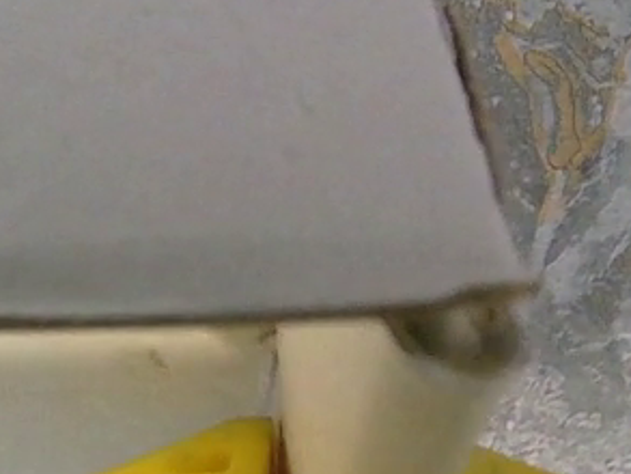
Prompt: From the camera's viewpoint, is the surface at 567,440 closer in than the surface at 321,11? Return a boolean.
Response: False

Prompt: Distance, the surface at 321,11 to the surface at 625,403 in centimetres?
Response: 13.0 cm.

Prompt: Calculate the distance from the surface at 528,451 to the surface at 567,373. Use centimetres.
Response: 1.6 cm.

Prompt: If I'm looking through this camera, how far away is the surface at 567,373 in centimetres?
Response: 16.2 cm.

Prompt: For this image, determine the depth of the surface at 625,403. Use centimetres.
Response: 16.5 cm.

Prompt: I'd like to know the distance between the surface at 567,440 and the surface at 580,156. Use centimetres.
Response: 5.3 cm.

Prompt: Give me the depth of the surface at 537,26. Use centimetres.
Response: 15.1 cm.

